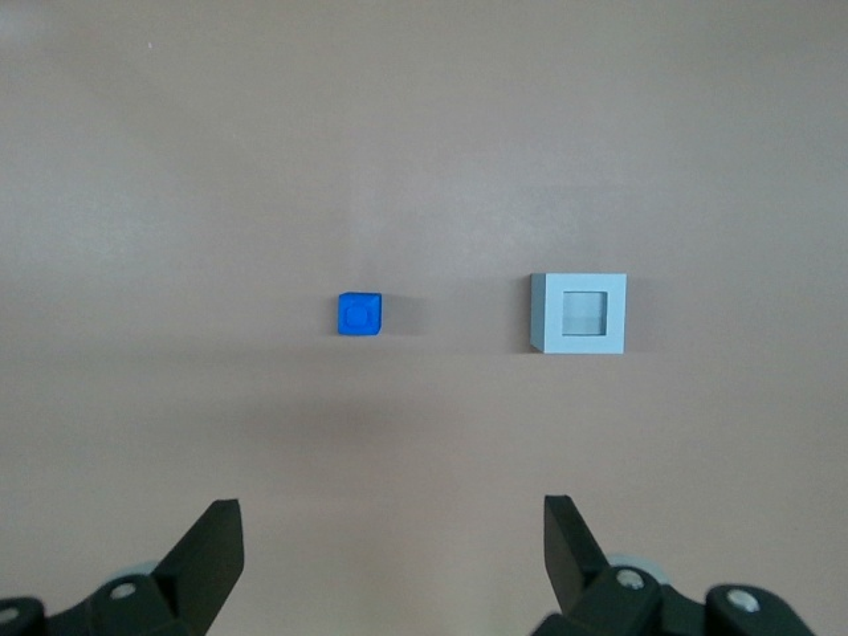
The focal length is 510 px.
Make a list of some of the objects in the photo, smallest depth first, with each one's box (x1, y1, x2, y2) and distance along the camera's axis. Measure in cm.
- blue cube: [338, 292, 382, 337], 57.6 cm
- light blue square block: [530, 273, 627, 354], 57.8 cm

